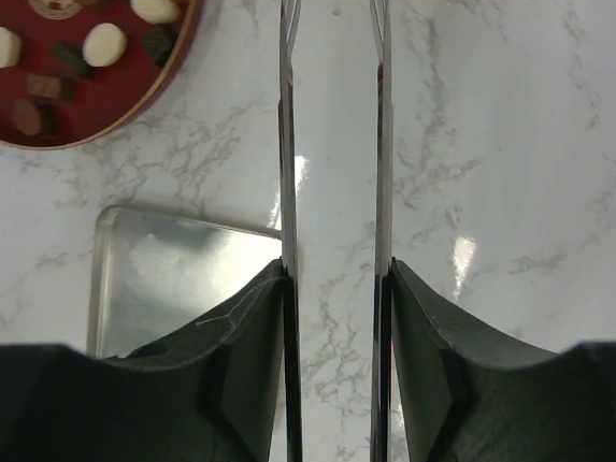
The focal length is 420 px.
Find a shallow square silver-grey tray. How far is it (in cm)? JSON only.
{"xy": [163, 268], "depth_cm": 37.1}
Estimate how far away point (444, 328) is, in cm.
8.7
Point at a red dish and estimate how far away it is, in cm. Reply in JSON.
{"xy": [37, 8], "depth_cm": 37.1}
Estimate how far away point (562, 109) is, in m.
0.30
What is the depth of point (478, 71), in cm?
30.5
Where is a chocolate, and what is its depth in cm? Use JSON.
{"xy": [158, 42], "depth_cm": 33.4}
